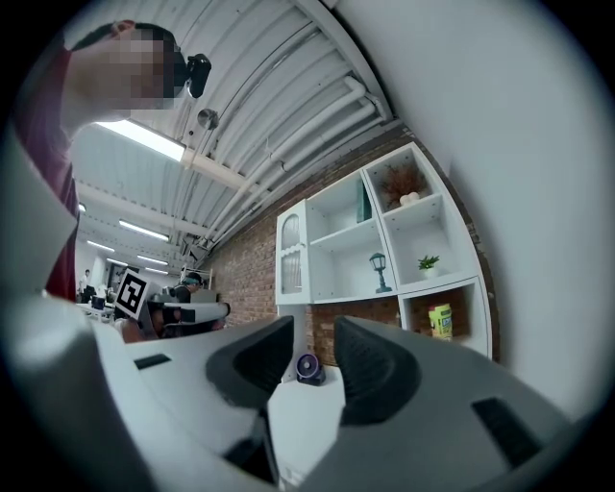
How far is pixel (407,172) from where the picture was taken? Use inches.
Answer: 22.6 in.
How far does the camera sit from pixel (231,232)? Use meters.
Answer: 2.616 m.
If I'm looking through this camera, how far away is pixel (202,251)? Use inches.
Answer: 131.1 in.
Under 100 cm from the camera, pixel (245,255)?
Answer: No.
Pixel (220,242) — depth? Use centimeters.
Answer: 309.8 cm.
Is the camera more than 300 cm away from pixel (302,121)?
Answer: No.
